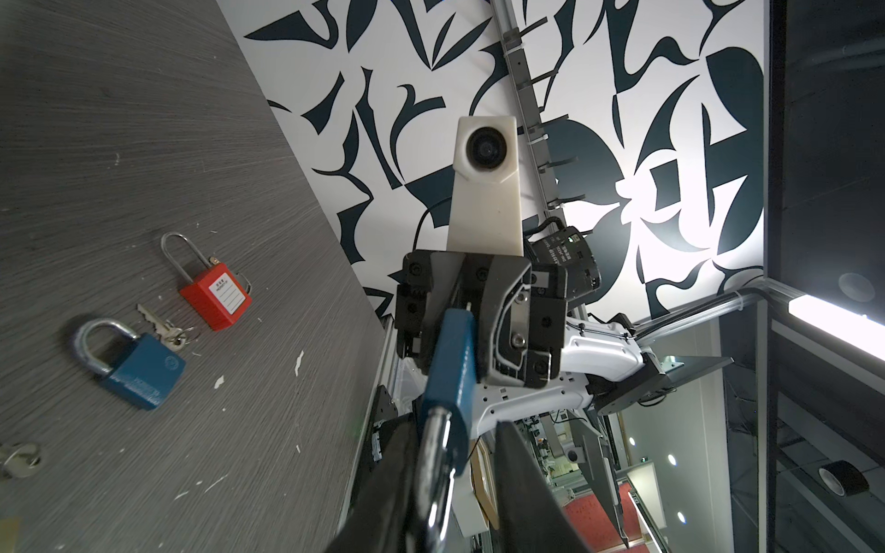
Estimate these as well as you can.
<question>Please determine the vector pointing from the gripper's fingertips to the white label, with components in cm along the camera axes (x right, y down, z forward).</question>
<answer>(-21.1, -2.8, 19.2)</answer>
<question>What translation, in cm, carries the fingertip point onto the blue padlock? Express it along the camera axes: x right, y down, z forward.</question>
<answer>(-20.7, 1.9, 11.1)</answer>
